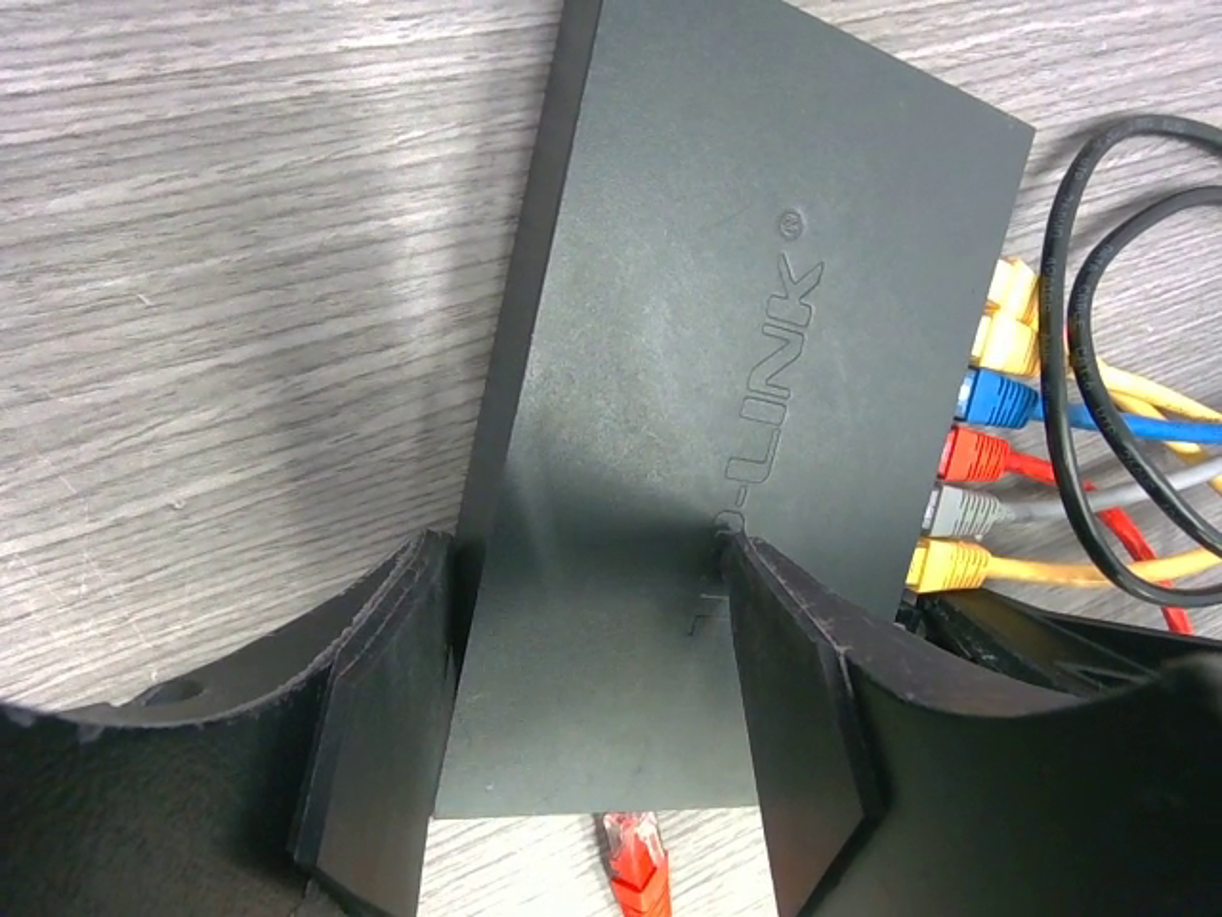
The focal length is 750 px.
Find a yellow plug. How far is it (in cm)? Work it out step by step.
Position in the image: (944, 564)
Edge pixels: (948, 541), (948, 589)
Size in the image = 589 - 541 = 48 px
Physical size ≈ 1.2 cm
Distance = focal length · physical size / size in the image = 750 · 1.2 / 48 = 18.8 cm
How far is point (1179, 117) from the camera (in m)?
0.20
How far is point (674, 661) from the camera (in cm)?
15.0
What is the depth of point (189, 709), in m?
0.07
